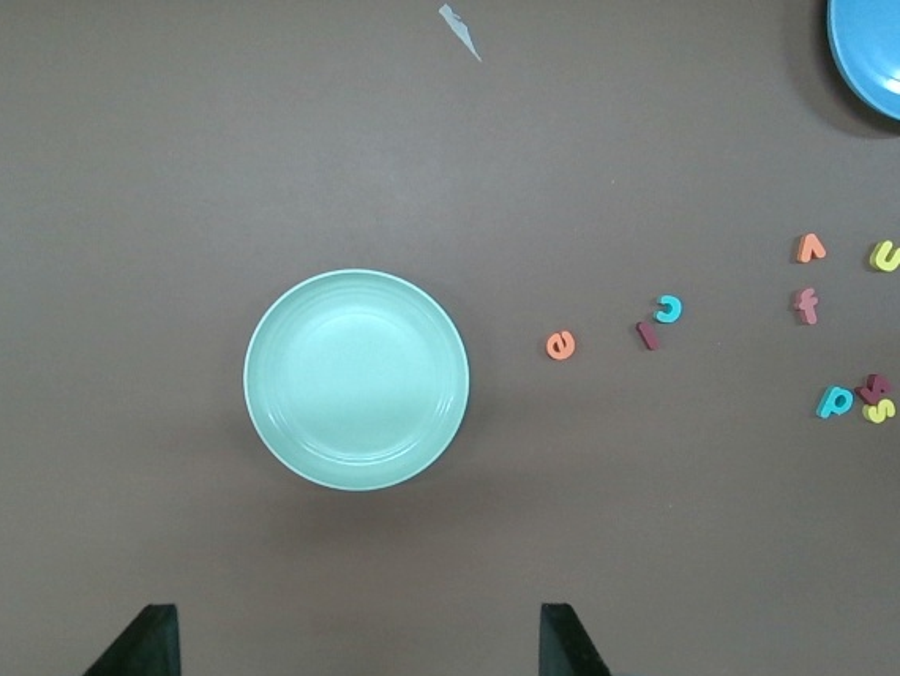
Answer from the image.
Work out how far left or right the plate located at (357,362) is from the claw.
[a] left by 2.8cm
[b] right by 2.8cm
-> a
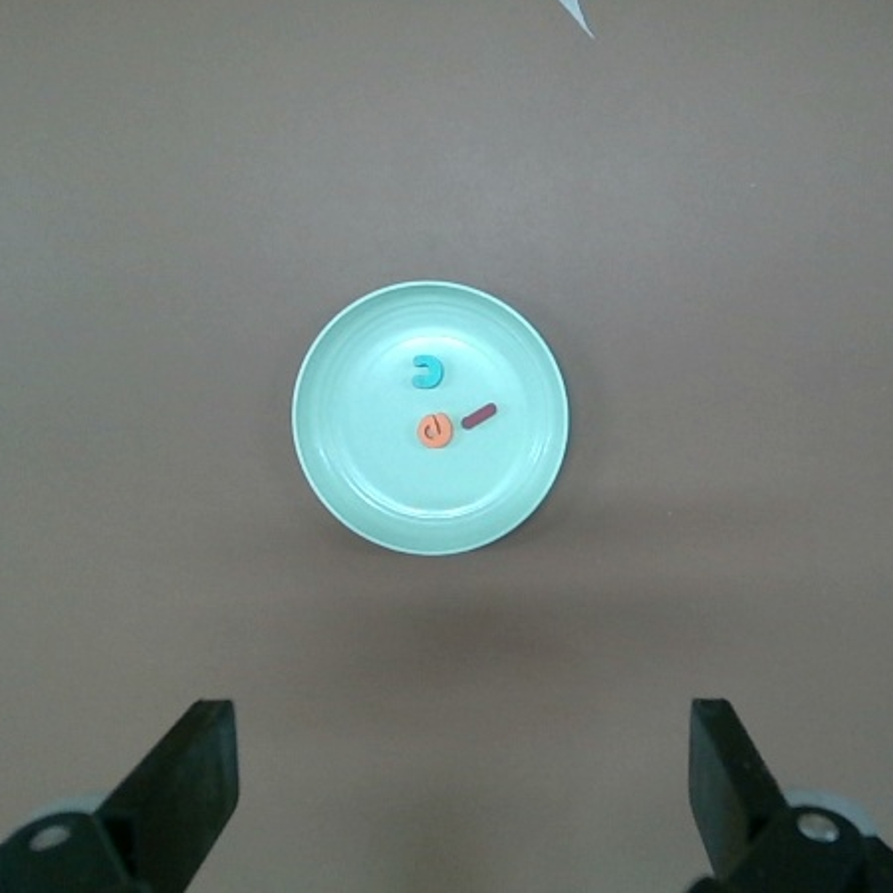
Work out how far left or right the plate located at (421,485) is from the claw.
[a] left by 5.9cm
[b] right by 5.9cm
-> a
